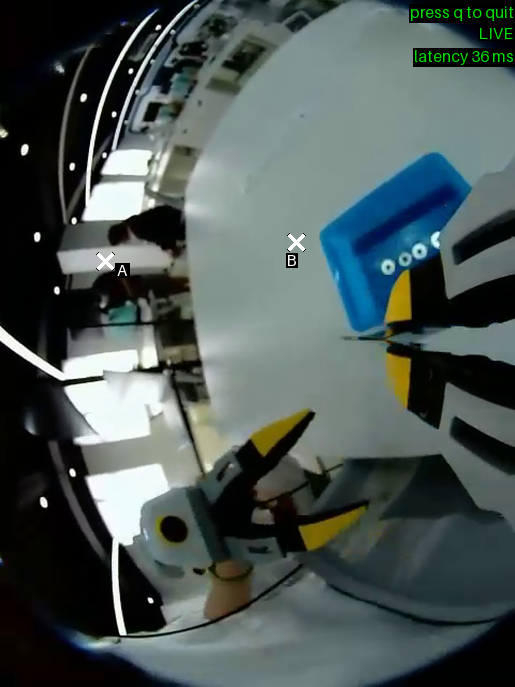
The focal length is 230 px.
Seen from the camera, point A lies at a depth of 109.4 inches.
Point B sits 13.5 inches from the camera.
